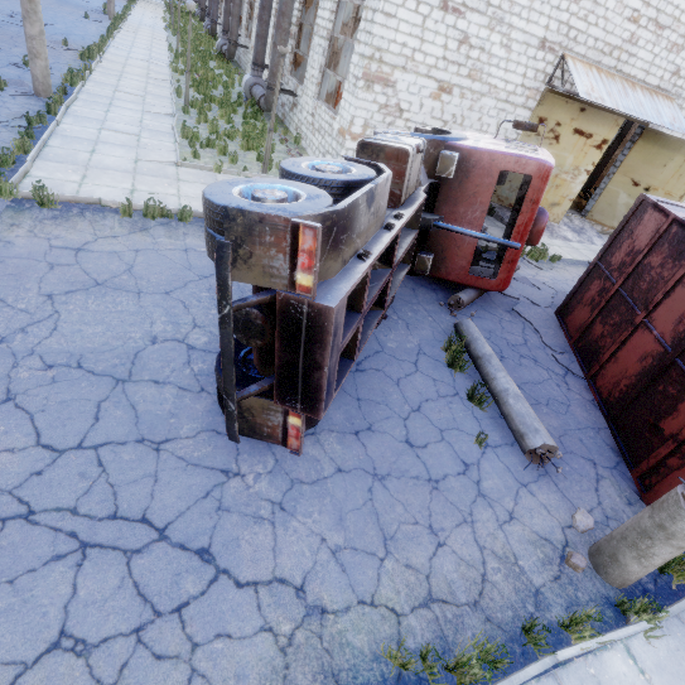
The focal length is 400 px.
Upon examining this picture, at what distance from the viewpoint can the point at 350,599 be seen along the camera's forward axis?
3.90m

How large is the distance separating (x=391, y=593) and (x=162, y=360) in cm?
395

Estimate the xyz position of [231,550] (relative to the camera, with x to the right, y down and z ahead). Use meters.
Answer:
(-1.07, 1.99, 3.93)

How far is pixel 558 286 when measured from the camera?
1158 centimetres

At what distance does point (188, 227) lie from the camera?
8444 millimetres

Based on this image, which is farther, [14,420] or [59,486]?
[14,420]

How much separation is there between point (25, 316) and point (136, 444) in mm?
2678

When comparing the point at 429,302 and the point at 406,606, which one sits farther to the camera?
the point at 429,302

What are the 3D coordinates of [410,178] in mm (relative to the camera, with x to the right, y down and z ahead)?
(1072, -2597, 6302)

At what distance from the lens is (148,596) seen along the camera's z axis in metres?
3.48

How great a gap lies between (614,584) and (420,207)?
6.00 meters

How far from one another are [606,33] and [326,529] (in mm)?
16869

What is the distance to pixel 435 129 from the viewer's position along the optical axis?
8950 millimetres

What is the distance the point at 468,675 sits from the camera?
3.55m

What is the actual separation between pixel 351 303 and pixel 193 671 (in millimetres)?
3600

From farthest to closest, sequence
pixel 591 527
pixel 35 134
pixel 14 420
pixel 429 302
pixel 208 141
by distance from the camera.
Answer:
pixel 208 141 > pixel 35 134 > pixel 429 302 > pixel 591 527 > pixel 14 420

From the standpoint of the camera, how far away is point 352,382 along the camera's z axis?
6.20 meters

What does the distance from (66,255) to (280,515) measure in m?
5.62

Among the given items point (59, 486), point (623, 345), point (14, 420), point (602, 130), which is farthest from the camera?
point (602, 130)

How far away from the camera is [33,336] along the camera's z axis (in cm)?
518

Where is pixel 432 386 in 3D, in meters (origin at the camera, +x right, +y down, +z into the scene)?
(1.46, 0.71, 6.66)

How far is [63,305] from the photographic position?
5.73 metres

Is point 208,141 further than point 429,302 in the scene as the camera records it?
Yes
